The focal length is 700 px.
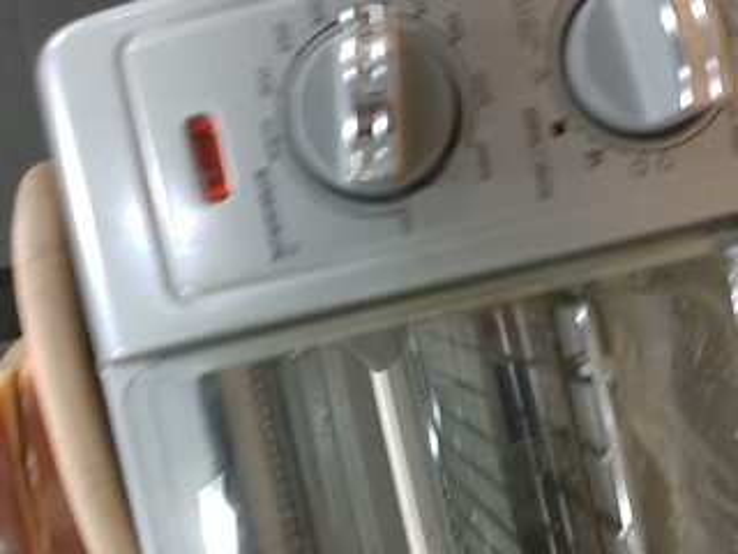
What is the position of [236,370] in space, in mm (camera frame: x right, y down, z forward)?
(-35, 23, 171)

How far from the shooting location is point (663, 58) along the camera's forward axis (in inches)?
5.64

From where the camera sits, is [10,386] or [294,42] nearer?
[294,42]

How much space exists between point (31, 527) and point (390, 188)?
0.154 m

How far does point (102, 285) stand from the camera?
0.164 metres

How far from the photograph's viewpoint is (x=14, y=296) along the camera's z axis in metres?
0.289

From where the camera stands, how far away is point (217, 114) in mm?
158

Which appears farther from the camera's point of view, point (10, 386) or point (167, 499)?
point (10, 386)

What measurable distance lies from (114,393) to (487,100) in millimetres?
111

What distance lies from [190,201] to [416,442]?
26.1cm

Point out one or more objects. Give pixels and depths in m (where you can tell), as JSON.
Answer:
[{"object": "glass door", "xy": [476, 439]}, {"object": "round knob", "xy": [365, 105], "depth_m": 0.135}, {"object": "red lamp", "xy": [211, 158], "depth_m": 0.159}]

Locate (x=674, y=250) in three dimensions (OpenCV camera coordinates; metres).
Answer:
(0.069, -0.005, 0.165)

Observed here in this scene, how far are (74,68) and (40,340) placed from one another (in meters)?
0.071

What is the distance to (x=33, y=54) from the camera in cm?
47.1

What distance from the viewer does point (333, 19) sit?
6.14 inches

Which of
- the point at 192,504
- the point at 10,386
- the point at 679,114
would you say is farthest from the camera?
the point at 10,386

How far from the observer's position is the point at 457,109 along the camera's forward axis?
0.511 ft

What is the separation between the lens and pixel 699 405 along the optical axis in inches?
9.56
